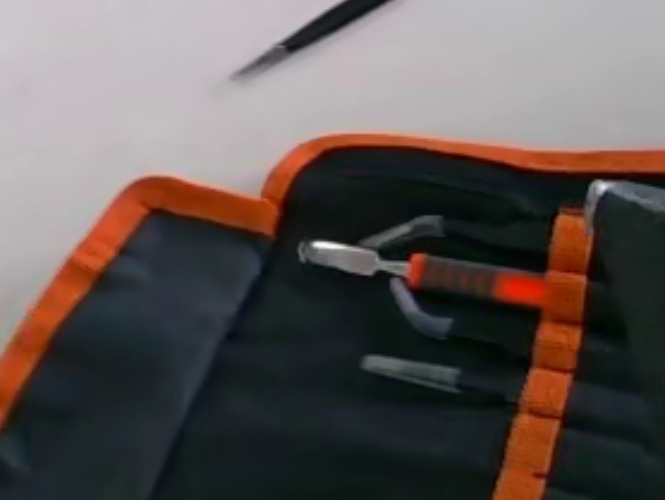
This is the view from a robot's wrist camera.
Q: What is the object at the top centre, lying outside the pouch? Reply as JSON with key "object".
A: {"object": "pointed metal-tipped tool with a black handle"}
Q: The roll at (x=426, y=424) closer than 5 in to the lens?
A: No.
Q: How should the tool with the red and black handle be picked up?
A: Grip its handle and slide it out of the loop.
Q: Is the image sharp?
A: No, the image is somewhat blurry and low in detail.
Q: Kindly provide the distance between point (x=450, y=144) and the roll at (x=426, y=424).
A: Around 3.6 in.
